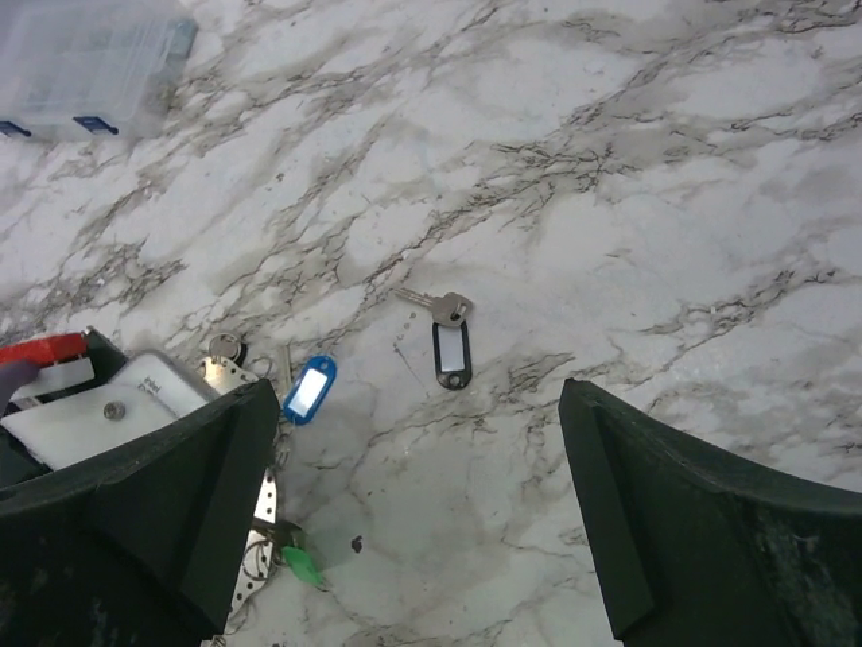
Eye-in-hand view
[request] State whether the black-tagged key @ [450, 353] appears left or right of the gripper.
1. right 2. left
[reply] 1
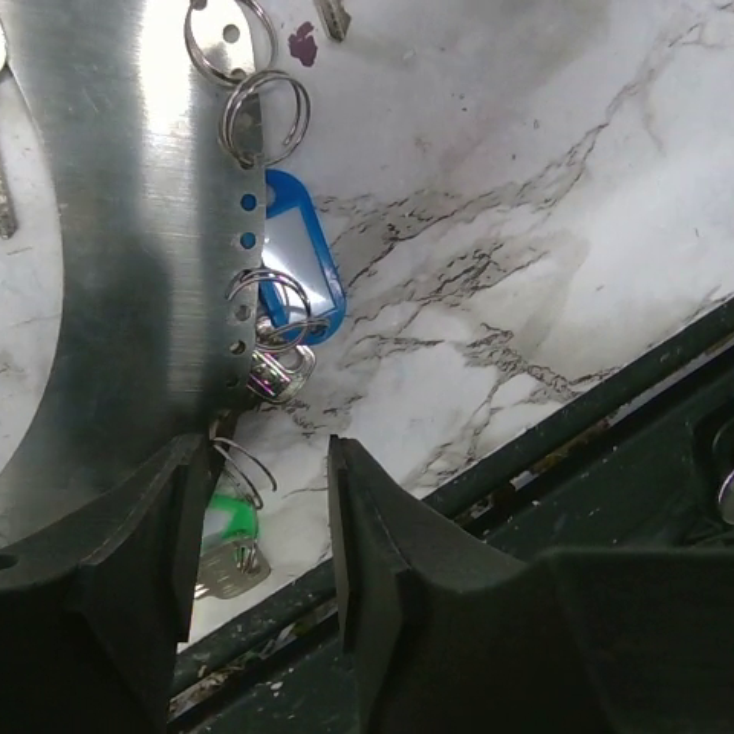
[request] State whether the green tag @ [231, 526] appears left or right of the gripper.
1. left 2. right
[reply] 1
